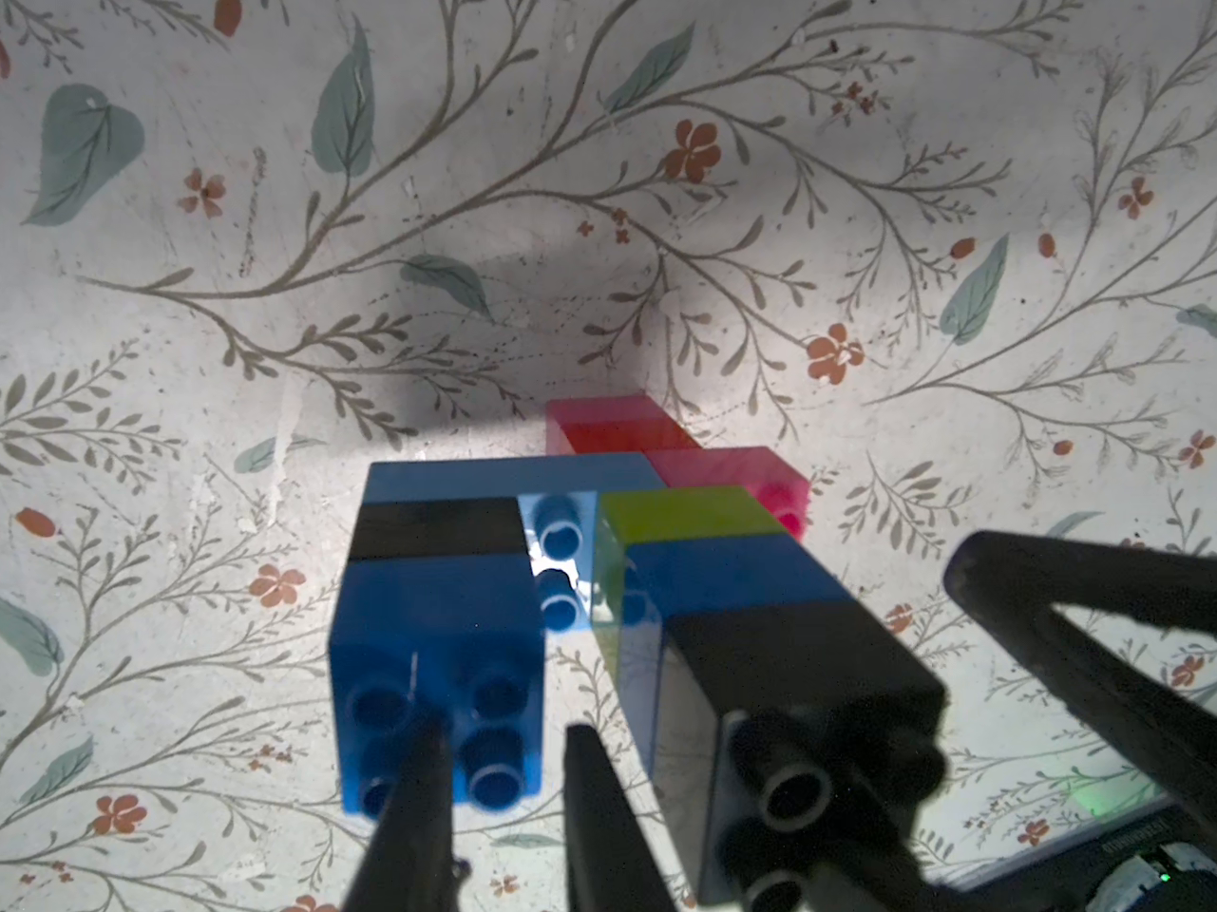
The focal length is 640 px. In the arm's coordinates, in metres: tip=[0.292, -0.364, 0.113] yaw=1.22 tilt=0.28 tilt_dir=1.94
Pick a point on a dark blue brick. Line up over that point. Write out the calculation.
Dark blue brick: at (440, 645)
Going straight down, the gripper lands at: (523, 757)
Offset right in the picture ~ -0.011 m
Offset up in the picture ~ 0.019 m
Picture right, in the arm's axes = (cos(yaw), sin(yaw)) = (cos(1.22), sin(1.22)) = (0.344, 0.939)
Picture up, in the arm's axes = (-sin(yaw), cos(yaw)) = (-0.939, 0.344)
Move = offset right * picture right + offset up * picture up = -0.011 * (0.344, 0.939) + 0.019 * (-0.939, 0.344) = (-0.022, -0.004) m
Goal = tip + move = (0.292, -0.364) + (-0.022, -0.004) = (0.270, -0.368) m
Distance to move = sqrt((-0.022)**2 + (-0.004)**2) = 0.022 m
Lined up to begin with (within 0.02 m)? 0.022 >= 0.02, so no
